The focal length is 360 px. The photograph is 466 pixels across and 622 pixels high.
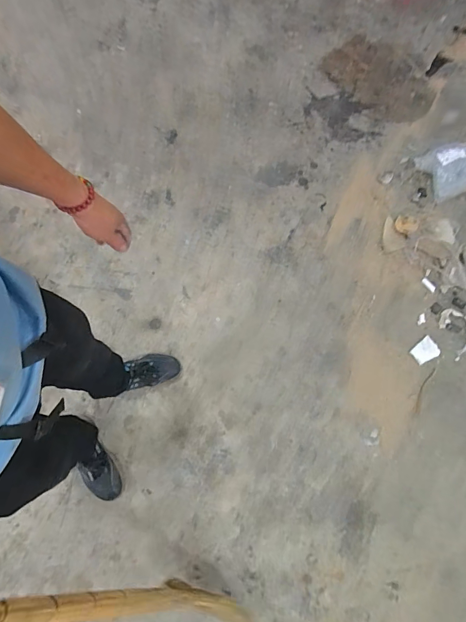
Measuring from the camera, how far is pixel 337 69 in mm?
1417

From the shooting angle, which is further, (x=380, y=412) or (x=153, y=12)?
(x=153, y=12)

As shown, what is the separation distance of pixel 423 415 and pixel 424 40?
4.887 feet

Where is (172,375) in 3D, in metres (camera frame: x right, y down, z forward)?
(-0.193, 0.205, 1.144)

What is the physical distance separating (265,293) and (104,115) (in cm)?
99.2

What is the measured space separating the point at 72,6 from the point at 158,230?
1.062 m

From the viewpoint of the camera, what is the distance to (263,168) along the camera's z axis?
4.391 feet

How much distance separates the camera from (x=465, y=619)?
1013 millimetres

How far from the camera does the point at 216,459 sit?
1.133 m

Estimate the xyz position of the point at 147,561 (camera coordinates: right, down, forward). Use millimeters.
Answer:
(-251, 738, 1073)

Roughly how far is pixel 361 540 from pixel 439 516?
0.805ft

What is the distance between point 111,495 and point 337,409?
0.733 m

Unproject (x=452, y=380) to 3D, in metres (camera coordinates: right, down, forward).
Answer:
(0.709, 0.223, 1.151)

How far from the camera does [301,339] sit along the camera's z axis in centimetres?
119.9

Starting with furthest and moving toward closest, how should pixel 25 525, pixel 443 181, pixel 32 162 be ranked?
pixel 443 181, pixel 25 525, pixel 32 162

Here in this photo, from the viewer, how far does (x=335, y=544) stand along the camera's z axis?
1.068 metres

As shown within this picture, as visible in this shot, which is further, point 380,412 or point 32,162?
point 380,412

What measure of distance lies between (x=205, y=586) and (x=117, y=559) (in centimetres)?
27.1

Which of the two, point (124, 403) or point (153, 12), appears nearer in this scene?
point (124, 403)

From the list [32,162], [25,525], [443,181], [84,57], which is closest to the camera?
[32,162]

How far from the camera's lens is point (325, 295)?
1.239m

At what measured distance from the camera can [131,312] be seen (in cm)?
123.1

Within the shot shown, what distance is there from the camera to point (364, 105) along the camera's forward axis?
54.88 inches
